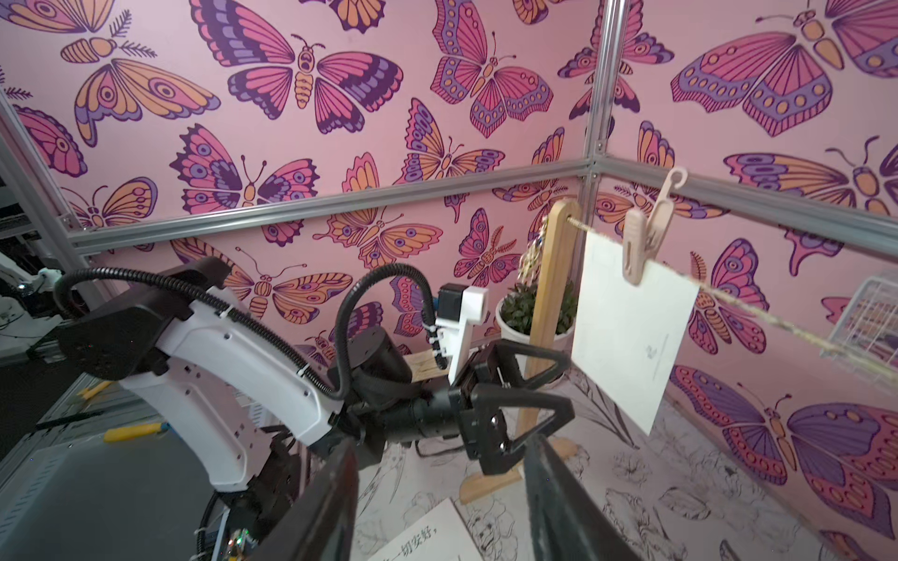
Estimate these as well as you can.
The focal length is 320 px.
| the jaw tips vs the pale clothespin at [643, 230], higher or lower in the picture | Lower |
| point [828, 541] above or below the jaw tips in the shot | Below |
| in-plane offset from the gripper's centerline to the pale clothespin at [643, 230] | Right 135 millimetres, up 18 millimetres |
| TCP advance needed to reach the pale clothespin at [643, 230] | 142 millimetres |
